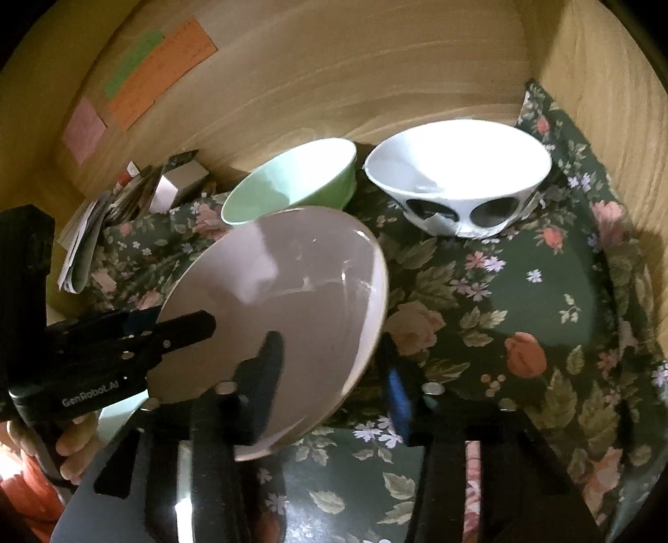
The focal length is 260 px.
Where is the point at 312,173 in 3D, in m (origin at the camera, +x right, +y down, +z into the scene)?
(-0.017, -0.118, 0.276)

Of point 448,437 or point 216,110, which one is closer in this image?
point 448,437

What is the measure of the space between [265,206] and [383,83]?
0.623ft

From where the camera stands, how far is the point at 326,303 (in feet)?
0.52

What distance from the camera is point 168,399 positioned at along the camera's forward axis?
119 mm

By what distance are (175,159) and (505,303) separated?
0.37 m

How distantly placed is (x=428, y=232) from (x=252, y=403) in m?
0.16

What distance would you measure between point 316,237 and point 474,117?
22.9 cm

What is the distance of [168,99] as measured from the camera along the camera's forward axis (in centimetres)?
22.4

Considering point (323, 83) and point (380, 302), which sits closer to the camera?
point (380, 302)

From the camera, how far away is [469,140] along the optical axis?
18.3 cm

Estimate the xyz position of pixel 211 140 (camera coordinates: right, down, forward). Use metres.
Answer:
(-0.151, -0.180, 0.281)

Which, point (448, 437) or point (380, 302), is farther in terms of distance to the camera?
point (380, 302)

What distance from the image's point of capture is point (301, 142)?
27.7cm

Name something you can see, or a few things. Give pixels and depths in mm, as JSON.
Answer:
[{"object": "pale pink bowl", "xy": [292, 301], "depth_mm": 175}, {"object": "mint green bowl", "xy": [292, 176], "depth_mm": 286}]

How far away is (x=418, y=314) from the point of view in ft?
0.48

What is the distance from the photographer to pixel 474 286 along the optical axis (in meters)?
0.14

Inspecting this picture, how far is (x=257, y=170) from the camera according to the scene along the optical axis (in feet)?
0.93
